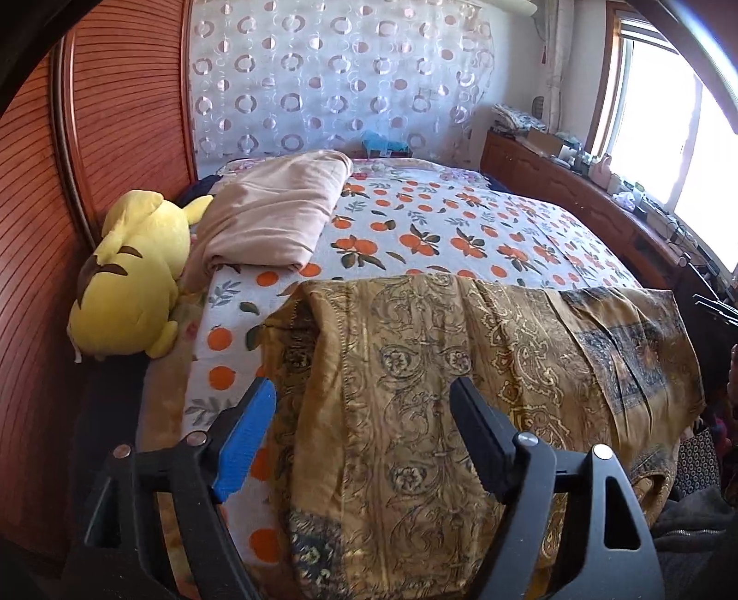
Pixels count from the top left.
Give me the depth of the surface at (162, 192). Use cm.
69.7

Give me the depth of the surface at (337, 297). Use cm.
18.9

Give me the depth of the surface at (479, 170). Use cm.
200.8

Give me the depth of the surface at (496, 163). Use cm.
181.4

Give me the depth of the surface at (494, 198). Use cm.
42.7

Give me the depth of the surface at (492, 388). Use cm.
16.2

